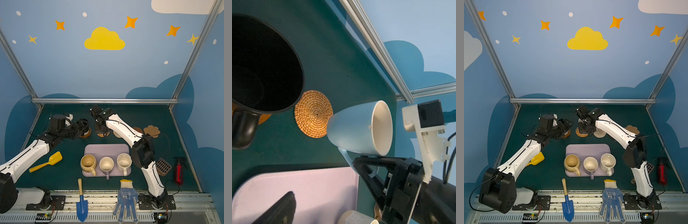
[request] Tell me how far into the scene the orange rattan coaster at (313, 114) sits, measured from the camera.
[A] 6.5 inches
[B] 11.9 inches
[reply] B
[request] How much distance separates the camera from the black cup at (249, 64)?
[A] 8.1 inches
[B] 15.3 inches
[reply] A
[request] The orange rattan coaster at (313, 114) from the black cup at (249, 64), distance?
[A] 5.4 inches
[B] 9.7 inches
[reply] A
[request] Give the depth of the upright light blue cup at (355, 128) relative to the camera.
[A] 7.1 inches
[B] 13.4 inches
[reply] A
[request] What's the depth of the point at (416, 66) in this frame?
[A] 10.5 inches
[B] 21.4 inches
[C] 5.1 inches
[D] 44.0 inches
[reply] B
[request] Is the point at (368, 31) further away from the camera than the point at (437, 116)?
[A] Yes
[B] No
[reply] A
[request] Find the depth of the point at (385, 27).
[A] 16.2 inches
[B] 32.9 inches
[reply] A
